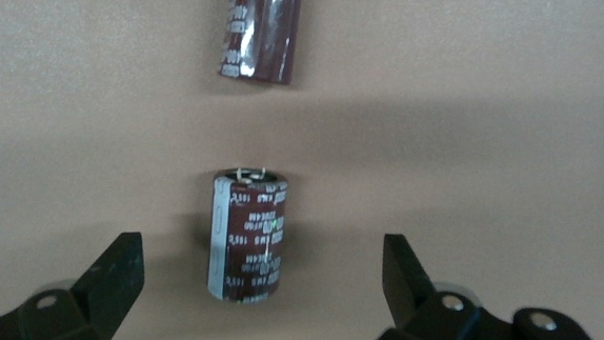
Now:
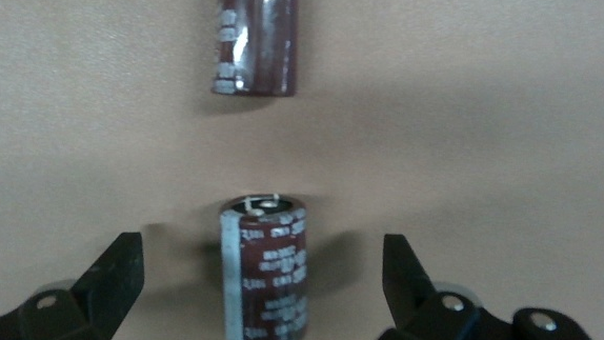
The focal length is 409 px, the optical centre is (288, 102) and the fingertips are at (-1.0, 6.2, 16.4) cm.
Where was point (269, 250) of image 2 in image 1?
[254, 213]
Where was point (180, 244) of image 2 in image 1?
[175, 205]
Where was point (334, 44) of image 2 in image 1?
[327, 45]
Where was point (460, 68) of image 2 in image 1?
[433, 78]
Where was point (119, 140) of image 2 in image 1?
[131, 108]
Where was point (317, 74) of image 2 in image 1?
[310, 69]
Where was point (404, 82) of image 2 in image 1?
[384, 84]
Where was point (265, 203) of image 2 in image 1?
[254, 175]
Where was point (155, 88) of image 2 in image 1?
[167, 66]
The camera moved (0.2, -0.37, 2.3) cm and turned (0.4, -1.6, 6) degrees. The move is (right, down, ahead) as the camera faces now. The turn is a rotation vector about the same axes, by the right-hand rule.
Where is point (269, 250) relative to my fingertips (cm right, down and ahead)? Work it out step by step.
In image 1: (254, 213)
Lens distortion: small
With the camera's turn undone = (254, 213) rotated by (-0.4, 1.6, -6) degrees = (277, 218)
Shift in y = 218 − 250 = -32 px
Pixels from centre = 218 − 102 = 116 px
Depth = (focal length × move down − pixels from centre × move ahead) ÷ shift = (409 × (-0.37) − 116 × 2.3) ÷ (-32) = (-151.33 − 266.8) ÷ (-32) = -418.13 ÷ (-32) = 13.1 cm
Right of the camera = (x − centre x) × depth ÷ focal length = (269 − 288) × 13.1 ÷ 409 = -0.6 cm
Down from the camera = (y − centre y) × depth ÷ focal length = (250 − 102) × 13.1 ÷ 409 = 4.7 cm
From the fingertips = (right, down, depth) − fingertips = (-0.6, 4.7, 13.1) − (-1.0, 6.2, 16.4) = (0.4, -1.5, -3.3) cm
Between the fingers? maybe
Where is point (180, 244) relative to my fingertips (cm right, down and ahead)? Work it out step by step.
In image 1: (175, 205)
Lens distortion: small
With the camera's turn undone = (175, 205) rotated by (-0.4, 1.6, -6) degrees = (198, 218)
Shift in y = 218 − 244 = -26 px
Pixels from centre = 218 − 102 = 116 px
Depth = (focal length × move down − pixels from centre × move ahead) ÷ shift = (409 × (-0.37) − 116 × 2.3) ÷ (-26) = (-151.33 − 266.8) ÷ (-26) = -418.13 ÷ (-26) = 16.1 cm
Right of the camera = (x − centre x) × depth ÷ focal length = (180 − 288) × 16.1 ÷ 409 = -4.3 cm
Down from the camera = (y − centre y) × depth ÷ focal length = (244 − 102) × 16.1 ÷ 409 = 5.6 cm
From the fingertips = (right, down, depth) − fingertips = (-4.3, 5.6, 16.1) − (-1.0, 6.2, 16.4) = (-3.3, -0.6, -0.3) cm
Between the fingers? maybe
